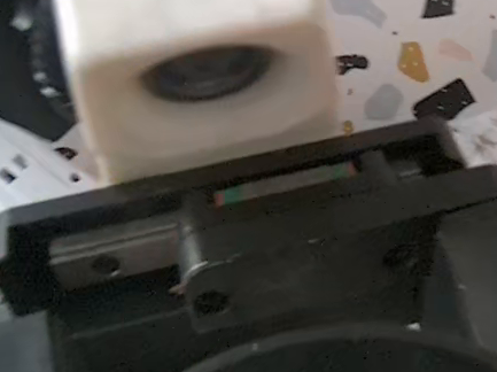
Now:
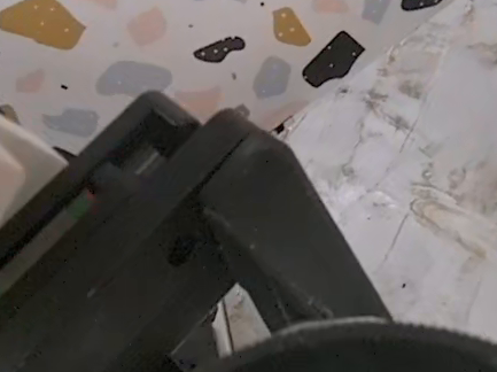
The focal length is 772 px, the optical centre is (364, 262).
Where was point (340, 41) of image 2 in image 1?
[455, 87]
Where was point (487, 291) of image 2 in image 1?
out of view
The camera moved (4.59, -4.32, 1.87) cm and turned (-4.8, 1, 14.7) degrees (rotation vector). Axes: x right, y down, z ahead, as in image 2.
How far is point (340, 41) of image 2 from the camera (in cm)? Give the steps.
Match in image 1: (455, 87)
Lens distortion: small, but non-square pixels can throw off triangulation
Depth ≈ 68.9 cm
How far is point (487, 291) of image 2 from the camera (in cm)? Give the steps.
Match in image 1: out of view, so can't triangulate
Depth ≈ 44.1 cm
